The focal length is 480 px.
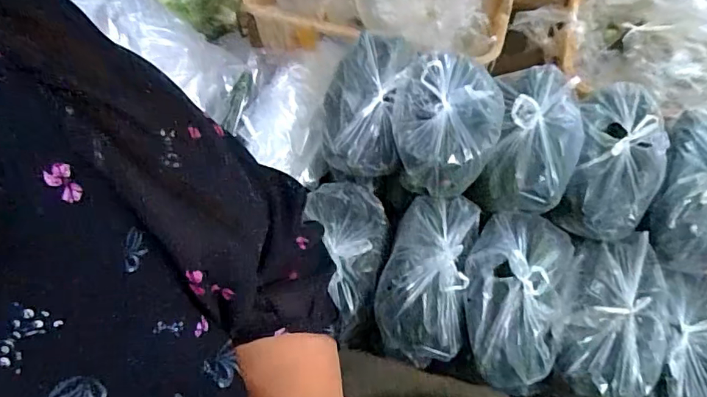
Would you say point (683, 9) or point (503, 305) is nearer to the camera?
point (503, 305)

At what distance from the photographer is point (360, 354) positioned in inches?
51.59

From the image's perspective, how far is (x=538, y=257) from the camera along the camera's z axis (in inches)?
37.37

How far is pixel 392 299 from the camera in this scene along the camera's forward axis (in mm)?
926

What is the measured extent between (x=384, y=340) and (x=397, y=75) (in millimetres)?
539

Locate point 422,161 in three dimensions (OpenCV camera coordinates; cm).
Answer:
(13.1, -7.1, 92.3)

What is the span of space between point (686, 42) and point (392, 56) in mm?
778

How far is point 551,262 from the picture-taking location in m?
0.96

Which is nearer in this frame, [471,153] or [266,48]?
[471,153]

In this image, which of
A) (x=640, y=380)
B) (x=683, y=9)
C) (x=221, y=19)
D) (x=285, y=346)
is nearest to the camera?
(x=285, y=346)

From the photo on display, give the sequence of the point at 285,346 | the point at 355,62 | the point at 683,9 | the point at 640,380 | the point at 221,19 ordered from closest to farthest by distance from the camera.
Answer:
1. the point at 285,346
2. the point at 640,380
3. the point at 355,62
4. the point at 683,9
5. the point at 221,19

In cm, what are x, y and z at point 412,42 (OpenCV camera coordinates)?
(14.5, -38.2, 118.1)

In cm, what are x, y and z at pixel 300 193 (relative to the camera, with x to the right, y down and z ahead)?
(-3.7, -0.4, 34.2)

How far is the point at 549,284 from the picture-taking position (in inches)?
36.12

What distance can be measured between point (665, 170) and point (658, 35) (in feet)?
1.63

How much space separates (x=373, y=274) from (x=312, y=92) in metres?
0.52

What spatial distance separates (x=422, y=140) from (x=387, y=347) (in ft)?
1.37

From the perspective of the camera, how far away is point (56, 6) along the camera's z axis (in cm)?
15.8

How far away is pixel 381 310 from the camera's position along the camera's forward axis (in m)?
0.93

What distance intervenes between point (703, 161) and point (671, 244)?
17.7 centimetres

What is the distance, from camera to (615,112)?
1.01 meters

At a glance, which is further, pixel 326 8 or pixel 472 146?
pixel 326 8

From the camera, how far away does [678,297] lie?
3.202 ft
